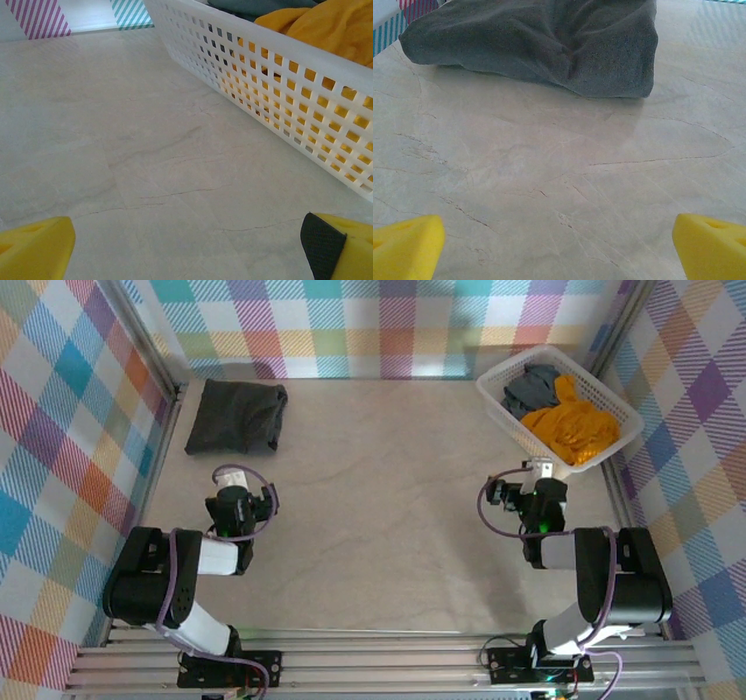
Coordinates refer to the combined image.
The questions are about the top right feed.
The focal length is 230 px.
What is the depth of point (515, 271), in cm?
12.6
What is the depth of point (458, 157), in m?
0.171
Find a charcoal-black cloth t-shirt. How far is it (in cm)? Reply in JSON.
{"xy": [547, 40], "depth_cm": 18.9}
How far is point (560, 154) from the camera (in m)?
0.173
